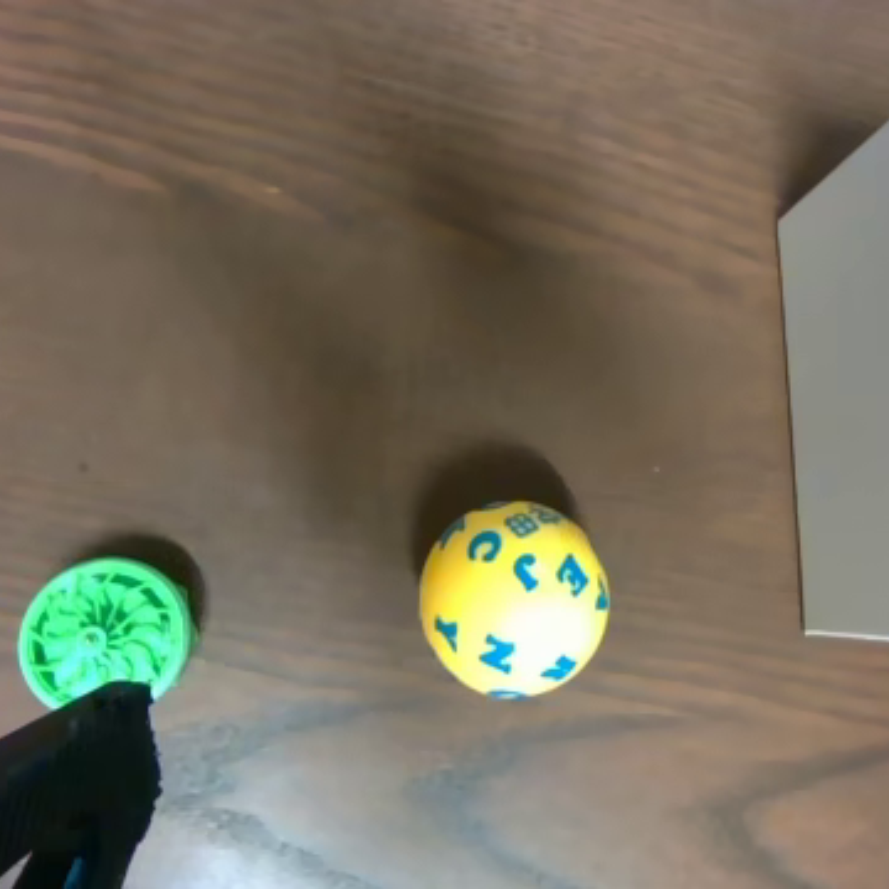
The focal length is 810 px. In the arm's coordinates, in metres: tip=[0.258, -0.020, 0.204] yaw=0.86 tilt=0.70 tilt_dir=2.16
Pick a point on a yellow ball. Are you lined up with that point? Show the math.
Yellow ball: pixel (512, 571)
Going straight down, the gripper lands at: (398, 654)
Offset right in the image ~ 0.030 m
Offset up in the image ~ 0.028 m
Image right, in the arm's axes = (cos(yaw), sin(yaw)) = (cos(0.86), sin(0.86)) = (0.652, 0.758)
Image up, in the arm's axes = (-sin(yaw), cos(yaw)) = (-0.758, 0.652)
Move = offset right * image right + offset up * image up = 0.030 * (0.652, 0.758) + 0.028 * (-0.758, 0.652) = (-0.002, 0.041) m
Goal = tip + move = (0.258, -0.020) + (-0.002, 0.041) = (0.256, 0.021) m
Distance to move = sqrt((-0.002)**2 + 0.041**2) = 0.041 m
Lined up (within 0.02 m)? 0.041 >= 0.02, so no
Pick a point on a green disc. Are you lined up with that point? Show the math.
Green disc: pixel (107, 626)
Going straight down, the gripper lands at: (398, 654)
Offset right in the image ~ -0.096 m
Offset up in the image ~ 0.009 m
Image right, in the arm's axes = (cos(yaw), sin(yaw)) = (cos(0.86), sin(0.86)) = (0.652, 0.758)
Image up, in the arm's axes = (-sin(yaw), cos(yaw)) = (-0.758, 0.652)
Move = offset right * image right + offset up * image up = -0.096 * (0.652, 0.758) + 0.009 * (-0.758, 0.652) = (-0.069, -0.067) m
Goal = tip + move = (0.258, -0.020) + (-0.069, -0.067) = (0.189, -0.087) m
Distance to move = sqrt((-0.069)**2 + (-0.067)**2) = 0.096 m
Lined up (within 0.02 m)? 0.096 >= 0.02, so no
